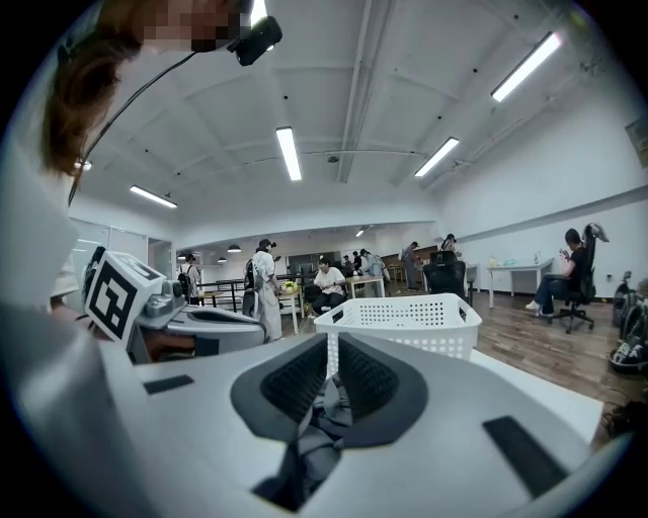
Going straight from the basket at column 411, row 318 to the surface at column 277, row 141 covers 3.54 metres.
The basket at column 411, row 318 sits 0.44 metres from the camera.
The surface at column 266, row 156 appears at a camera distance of 2.89 metres.
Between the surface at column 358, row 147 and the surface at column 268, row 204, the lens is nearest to the surface at column 358, row 147.
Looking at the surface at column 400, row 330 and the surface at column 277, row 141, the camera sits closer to the surface at column 400, row 330.
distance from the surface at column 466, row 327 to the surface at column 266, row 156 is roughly 3.94 metres
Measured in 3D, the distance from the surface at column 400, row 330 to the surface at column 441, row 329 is 0.07 metres.
